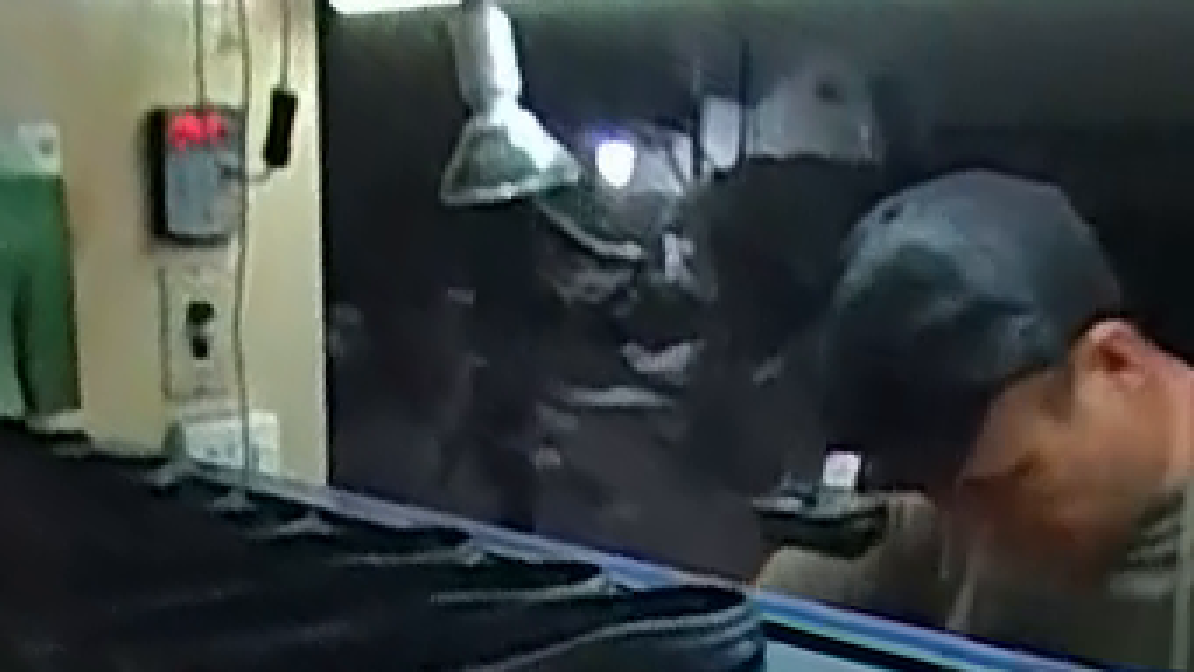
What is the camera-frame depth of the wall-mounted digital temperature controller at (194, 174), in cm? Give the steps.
Opposite edges: (194, 105), (194, 246)
Real size across the view ~ 10.6 cm
Apparent size = 246 - 105 = 141 px
Focal length ~ 2090 px
Depth = focal length * real size / apparent size = 2090 * 10.6 / 141 = 157.1 cm
